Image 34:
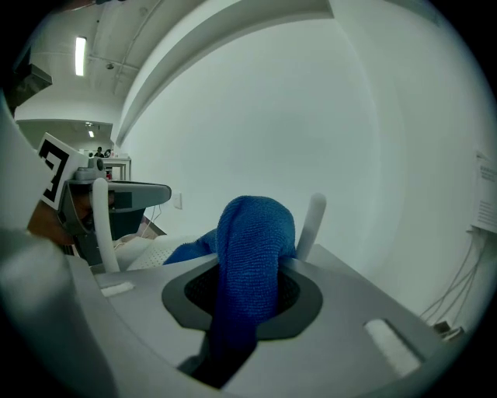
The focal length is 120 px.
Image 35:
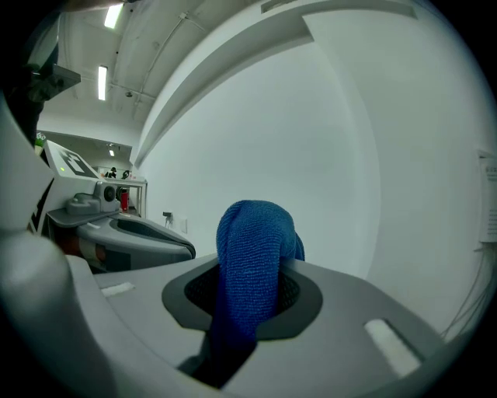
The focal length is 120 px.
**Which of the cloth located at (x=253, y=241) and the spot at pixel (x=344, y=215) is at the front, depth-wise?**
the cloth located at (x=253, y=241)

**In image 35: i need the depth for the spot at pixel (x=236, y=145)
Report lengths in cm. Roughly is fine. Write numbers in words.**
fifty centimetres

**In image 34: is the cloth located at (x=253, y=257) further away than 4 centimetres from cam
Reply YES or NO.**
YES

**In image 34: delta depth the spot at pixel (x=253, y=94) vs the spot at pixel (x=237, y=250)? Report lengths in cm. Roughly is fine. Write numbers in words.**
twenty-nine centimetres

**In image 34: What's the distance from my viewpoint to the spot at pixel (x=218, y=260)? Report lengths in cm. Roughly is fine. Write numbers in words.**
eight centimetres

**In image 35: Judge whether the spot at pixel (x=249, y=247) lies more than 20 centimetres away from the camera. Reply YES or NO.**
NO

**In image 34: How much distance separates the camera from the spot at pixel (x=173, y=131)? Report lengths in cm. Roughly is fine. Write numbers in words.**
sixty-two centimetres

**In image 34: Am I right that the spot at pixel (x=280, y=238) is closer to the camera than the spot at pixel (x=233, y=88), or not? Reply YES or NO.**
YES

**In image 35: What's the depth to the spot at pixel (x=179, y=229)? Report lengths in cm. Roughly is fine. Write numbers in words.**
seventy-four centimetres

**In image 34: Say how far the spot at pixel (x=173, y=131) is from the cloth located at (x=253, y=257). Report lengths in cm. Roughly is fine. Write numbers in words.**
eighty-five centimetres

